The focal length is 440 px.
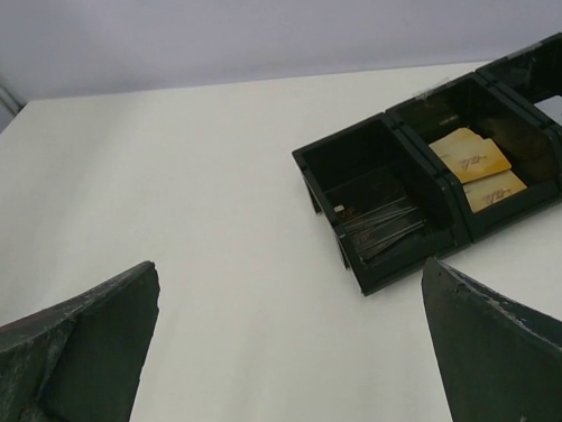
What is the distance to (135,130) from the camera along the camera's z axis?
2.536 ft

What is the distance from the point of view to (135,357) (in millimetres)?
127

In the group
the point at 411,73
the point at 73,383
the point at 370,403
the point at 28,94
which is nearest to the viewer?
the point at 73,383

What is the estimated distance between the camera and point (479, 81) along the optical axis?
49.7 cm

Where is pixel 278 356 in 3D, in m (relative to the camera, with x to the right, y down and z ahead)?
(-0.002, 0.145, 0.438)

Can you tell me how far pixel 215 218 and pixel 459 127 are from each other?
33.5 centimetres

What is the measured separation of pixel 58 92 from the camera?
0.944 metres

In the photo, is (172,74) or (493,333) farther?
(172,74)

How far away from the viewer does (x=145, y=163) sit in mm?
705

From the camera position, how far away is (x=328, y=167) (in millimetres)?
524

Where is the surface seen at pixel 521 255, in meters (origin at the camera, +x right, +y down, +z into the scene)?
(0.244, 0.045, 0.433)

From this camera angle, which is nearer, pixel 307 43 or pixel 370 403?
pixel 370 403

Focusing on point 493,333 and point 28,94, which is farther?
point 28,94

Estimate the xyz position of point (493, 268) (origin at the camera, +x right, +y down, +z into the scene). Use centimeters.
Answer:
(21.4, 5.8, 43.2)

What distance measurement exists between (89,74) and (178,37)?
23.5 centimetres

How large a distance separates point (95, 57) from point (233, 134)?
0.362 m

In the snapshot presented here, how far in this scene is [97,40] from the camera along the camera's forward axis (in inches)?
32.13

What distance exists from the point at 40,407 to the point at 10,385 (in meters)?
0.011

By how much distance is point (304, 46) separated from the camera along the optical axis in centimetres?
72.3

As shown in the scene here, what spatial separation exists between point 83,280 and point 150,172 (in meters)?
0.192

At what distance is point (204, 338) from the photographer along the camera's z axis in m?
0.475

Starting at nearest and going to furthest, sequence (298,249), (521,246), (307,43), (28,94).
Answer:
(521,246) → (298,249) → (307,43) → (28,94)

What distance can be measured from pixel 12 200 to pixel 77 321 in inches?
29.81
